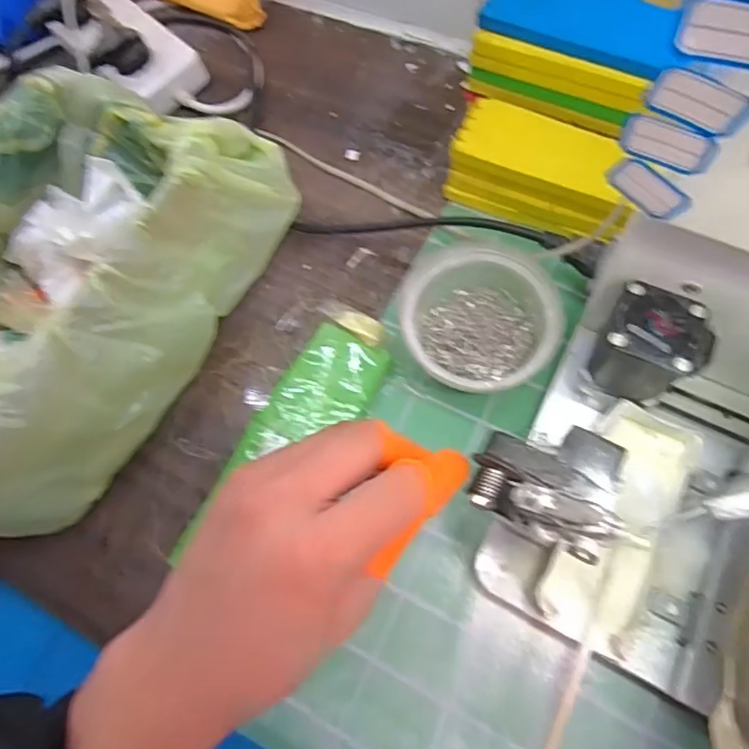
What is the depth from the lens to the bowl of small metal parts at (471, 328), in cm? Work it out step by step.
Edges: (397, 318), (565, 318)
Actual span parallel to the image plane ≈ 11.2 cm
Span in pixels = 565 - 397 = 168 px
Focal length ≈ 580 px
Distance from the camera = focal length * actual span / span in pixels = 580 * 11.2 / 168 = 38.7 cm
